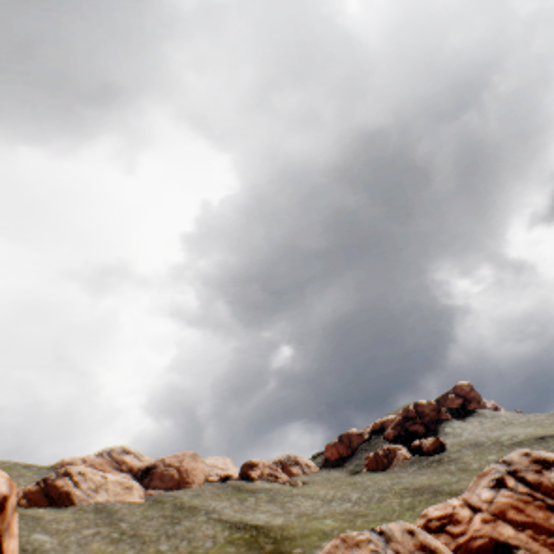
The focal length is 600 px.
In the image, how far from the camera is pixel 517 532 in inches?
1477

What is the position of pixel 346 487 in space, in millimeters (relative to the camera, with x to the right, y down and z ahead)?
(10030, 28186, 79080)

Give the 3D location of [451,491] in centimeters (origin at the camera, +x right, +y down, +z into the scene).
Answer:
(1995, 2407, 6427)

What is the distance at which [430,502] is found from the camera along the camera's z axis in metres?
62.0

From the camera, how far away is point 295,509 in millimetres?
70084

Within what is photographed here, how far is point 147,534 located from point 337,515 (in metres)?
20.5

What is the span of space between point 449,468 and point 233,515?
27853mm

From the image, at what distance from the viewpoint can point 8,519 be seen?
1317cm

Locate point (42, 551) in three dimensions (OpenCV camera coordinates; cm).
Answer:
(-2224, 2746, 6455)

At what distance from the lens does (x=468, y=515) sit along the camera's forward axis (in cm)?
4072

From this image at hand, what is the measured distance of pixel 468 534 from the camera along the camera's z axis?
38.9 meters

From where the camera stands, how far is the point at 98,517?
3005 inches

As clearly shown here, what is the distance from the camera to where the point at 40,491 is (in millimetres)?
85841

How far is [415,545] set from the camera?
1345 inches

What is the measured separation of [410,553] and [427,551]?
112 centimetres
